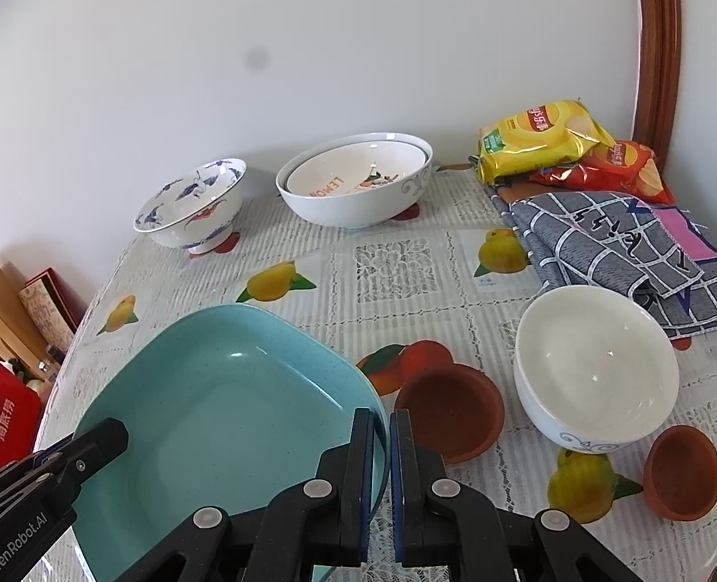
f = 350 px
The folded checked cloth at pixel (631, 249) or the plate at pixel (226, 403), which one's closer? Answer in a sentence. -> Of the plate at pixel (226, 403) and the folded checked cloth at pixel (631, 249), nearest the camera position is the plate.
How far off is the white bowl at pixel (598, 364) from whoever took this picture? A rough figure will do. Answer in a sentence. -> Judging by eye, the white bowl at pixel (598, 364) is 9 inches from the camera.
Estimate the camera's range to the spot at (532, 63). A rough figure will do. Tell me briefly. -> The depth of the spot at (532, 63) is 16 inches.
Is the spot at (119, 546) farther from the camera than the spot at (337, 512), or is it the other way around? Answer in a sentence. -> Of the spot at (119, 546) and the spot at (337, 512), the one sitting further away is the spot at (119, 546).
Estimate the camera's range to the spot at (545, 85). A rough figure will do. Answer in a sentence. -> From where the picture was taken, the spot at (545, 85) is about 17 inches away.
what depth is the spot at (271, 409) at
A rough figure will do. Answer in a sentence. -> The spot at (271, 409) lies at roughly 6 inches from the camera.
